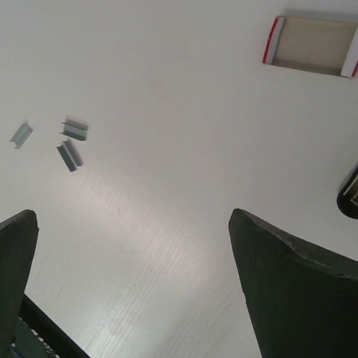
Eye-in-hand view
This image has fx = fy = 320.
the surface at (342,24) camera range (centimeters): 26
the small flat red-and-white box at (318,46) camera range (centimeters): 27
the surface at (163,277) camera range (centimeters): 35
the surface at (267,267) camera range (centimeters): 11
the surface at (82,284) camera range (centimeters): 39
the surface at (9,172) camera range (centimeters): 41
